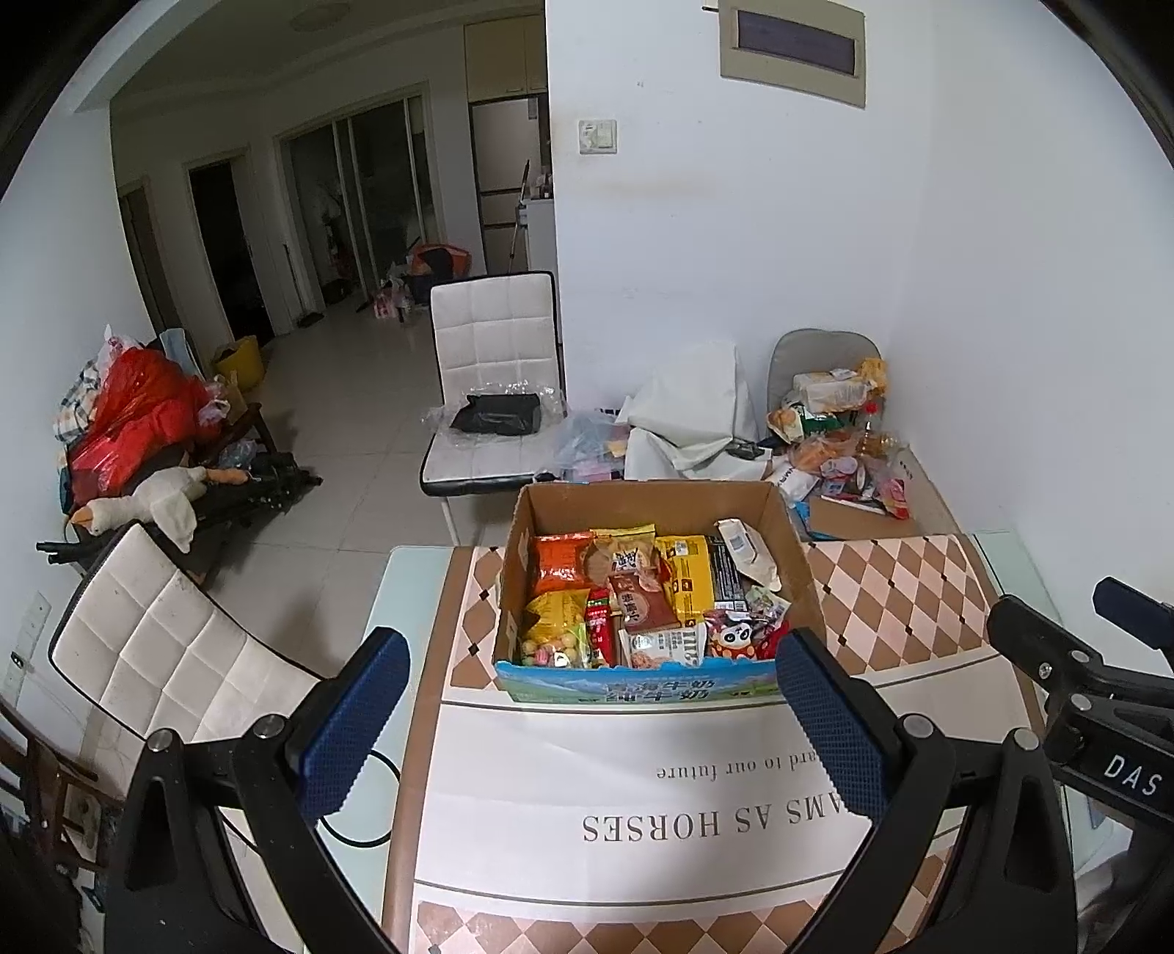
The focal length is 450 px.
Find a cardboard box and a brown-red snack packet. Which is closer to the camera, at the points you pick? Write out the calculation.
Cardboard box: pixel (682, 508), depth ≈ 57.8 cm
Brown-red snack packet: pixel (646, 607), depth ≈ 50.0 cm
Compare the depths: 50.0 < 57.8
Closer: brown-red snack packet
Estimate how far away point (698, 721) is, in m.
0.442
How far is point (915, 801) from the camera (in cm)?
4.5
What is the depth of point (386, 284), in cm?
326.2
